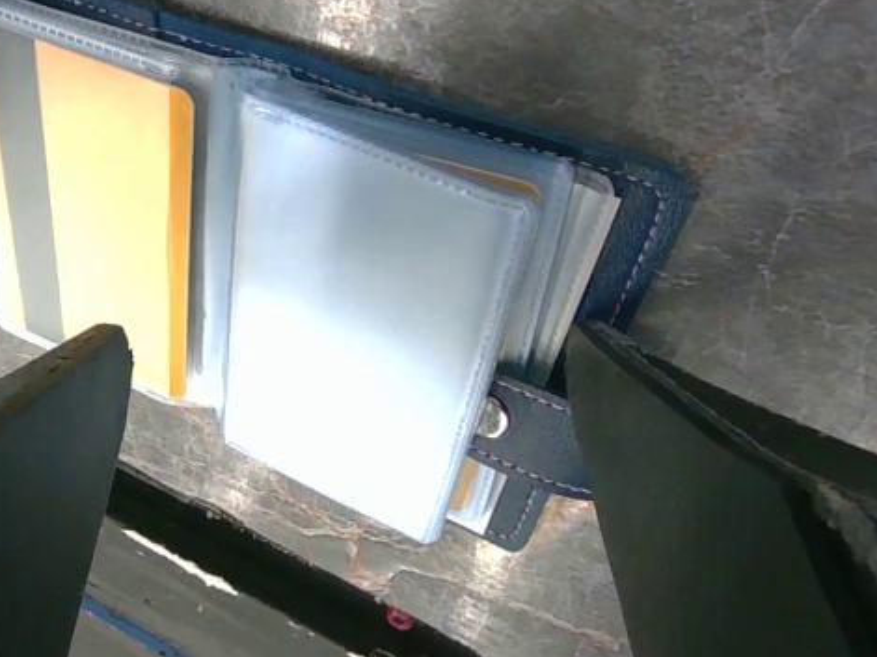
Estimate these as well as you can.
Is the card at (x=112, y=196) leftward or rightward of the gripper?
left

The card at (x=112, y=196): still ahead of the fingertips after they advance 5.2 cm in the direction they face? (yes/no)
no

